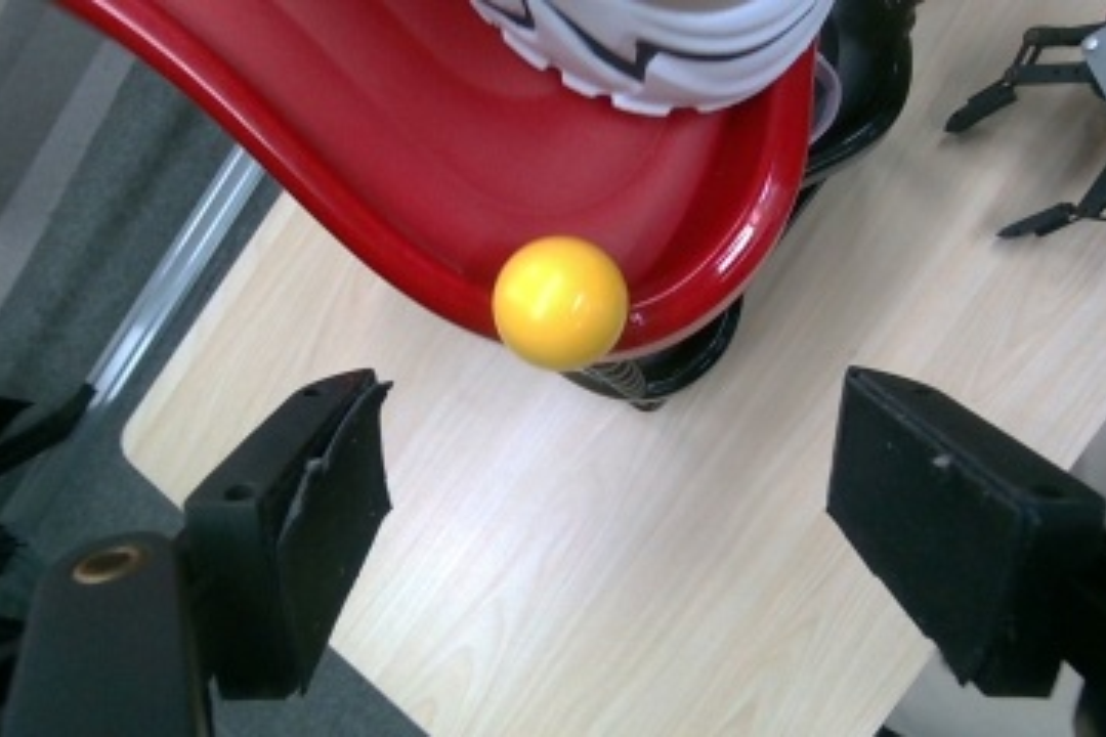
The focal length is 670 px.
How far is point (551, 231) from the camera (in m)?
0.179
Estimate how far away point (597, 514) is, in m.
0.486
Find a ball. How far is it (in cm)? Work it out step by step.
Location: (560, 299)
Edge pixels: (560, 237), (560, 373)
Span in pixels = 373 - 237 = 136 px
True span ≈ 3.1 cm
Depth = focal length * true span / span in pixels = 670 * 3.1 / 136 = 15.3 cm
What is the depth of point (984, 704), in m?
0.496
